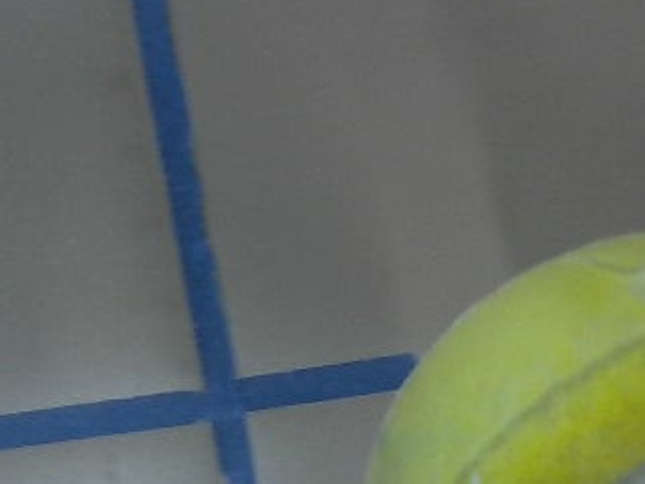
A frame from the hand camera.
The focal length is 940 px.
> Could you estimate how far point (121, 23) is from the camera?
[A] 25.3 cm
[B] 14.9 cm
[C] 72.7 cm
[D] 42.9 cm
[A]
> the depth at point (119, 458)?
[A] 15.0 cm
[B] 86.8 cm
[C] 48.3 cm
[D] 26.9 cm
[D]
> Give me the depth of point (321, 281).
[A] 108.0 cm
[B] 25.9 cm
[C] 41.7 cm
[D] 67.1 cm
[B]
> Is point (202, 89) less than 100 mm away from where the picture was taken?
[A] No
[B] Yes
[A]
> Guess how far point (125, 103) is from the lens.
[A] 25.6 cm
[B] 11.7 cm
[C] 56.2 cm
[A]
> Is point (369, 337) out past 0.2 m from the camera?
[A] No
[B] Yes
[B]
